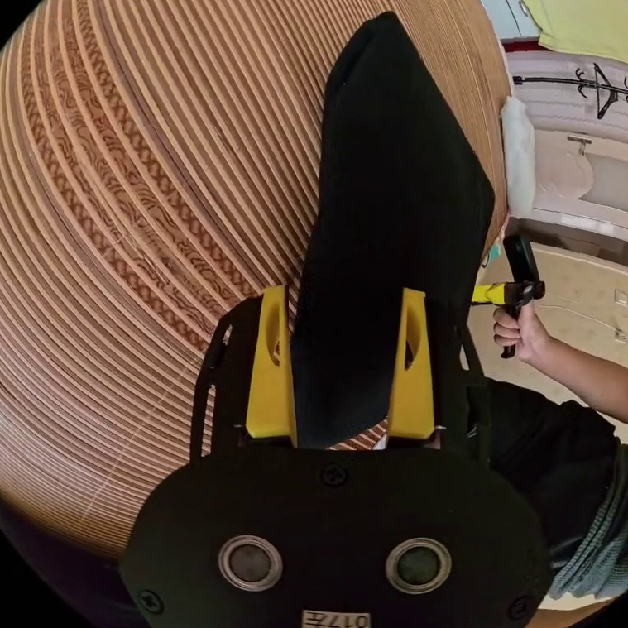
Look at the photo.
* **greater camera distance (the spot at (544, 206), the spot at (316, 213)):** spot at (544, 206)
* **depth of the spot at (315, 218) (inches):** 6.1
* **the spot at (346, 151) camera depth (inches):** 4.9
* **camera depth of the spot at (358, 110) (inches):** 4.5
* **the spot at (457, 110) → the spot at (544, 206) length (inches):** 72.8
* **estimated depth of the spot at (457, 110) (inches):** 8.0
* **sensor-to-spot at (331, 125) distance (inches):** 4.4
